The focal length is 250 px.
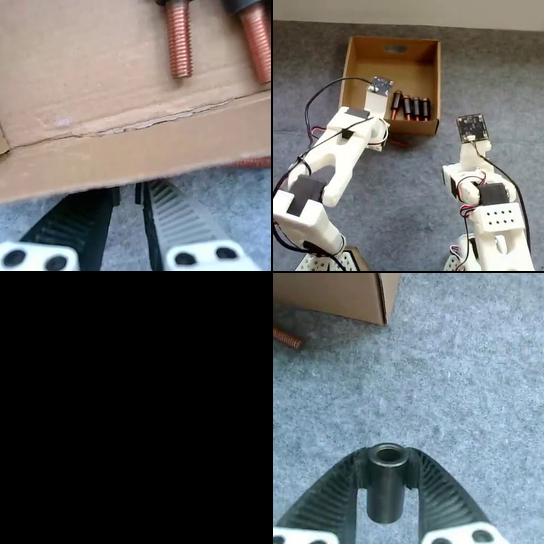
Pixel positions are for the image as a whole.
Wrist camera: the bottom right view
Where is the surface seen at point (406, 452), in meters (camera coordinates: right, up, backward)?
(-0.001, -0.020, -0.116)

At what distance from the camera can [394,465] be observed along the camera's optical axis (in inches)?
4.27

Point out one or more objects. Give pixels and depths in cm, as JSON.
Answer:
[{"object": "upright black sleeve", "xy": [385, 493], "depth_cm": 11.4}]

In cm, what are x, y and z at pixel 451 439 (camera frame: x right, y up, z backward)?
(3.0, -2.2, -18.0)

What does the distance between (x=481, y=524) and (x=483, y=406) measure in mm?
114

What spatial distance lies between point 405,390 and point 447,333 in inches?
2.08

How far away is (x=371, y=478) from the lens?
11.4cm

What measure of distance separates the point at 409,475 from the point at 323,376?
0.110 m

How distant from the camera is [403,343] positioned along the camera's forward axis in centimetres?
18.9

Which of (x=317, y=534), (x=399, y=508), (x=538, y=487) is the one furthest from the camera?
(x=538, y=487)

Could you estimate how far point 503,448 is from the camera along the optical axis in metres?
0.178

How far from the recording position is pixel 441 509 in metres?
0.087

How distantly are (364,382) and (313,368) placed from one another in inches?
1.50

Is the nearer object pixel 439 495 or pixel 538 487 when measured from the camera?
pixel 439 495

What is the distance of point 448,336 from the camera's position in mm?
188

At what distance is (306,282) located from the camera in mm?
148

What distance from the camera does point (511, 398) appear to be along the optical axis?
7.16 inches

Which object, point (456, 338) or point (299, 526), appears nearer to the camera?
point (299, 526)
